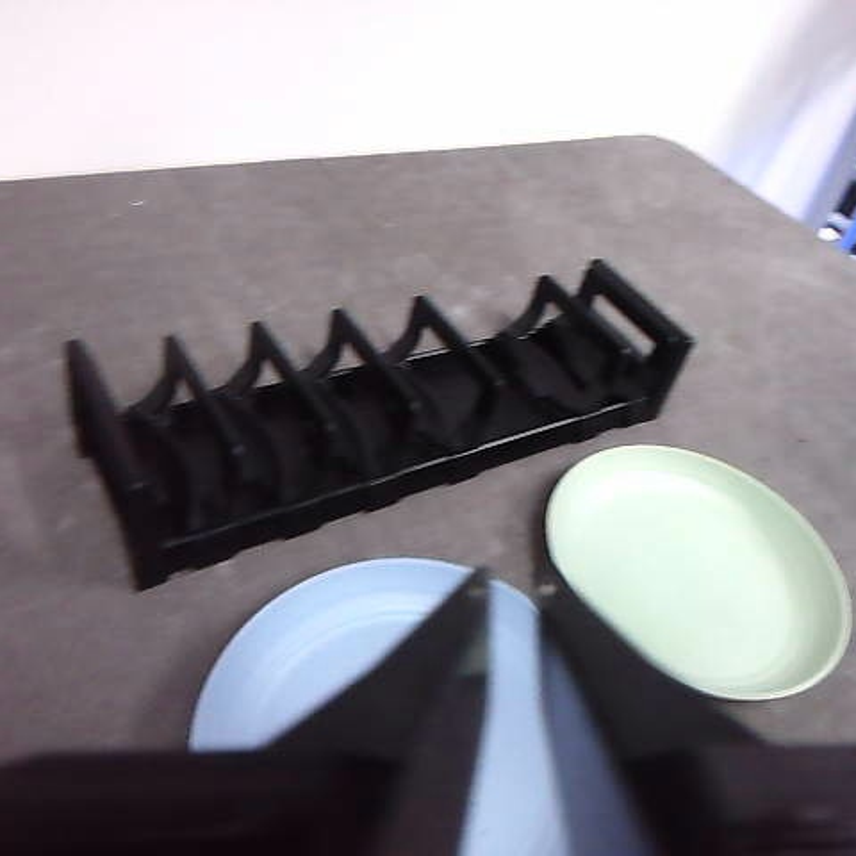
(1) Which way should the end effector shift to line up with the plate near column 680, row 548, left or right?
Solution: Right.
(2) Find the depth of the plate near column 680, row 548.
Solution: 54.5 cm.
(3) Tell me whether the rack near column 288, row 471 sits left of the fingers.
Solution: Yes.
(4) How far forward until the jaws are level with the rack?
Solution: 33.2 cm.
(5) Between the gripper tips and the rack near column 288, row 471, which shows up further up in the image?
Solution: The rack near column 288, row 471.
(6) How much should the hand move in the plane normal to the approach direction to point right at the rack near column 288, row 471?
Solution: 13.5 cm left, then 12.2 cm down.
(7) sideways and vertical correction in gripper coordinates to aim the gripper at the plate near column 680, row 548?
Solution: 11.3 cm right, then 19.4 cm down.
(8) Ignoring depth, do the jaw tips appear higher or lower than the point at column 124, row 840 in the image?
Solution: Higher.
